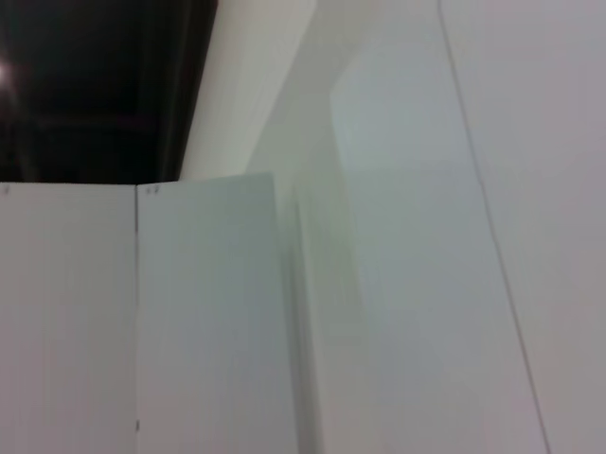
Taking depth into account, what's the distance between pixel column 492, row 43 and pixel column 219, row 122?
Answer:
~1.80 m
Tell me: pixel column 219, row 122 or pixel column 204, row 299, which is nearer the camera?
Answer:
Pixel column 204, row 299
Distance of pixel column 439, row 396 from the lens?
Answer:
~0.75 m
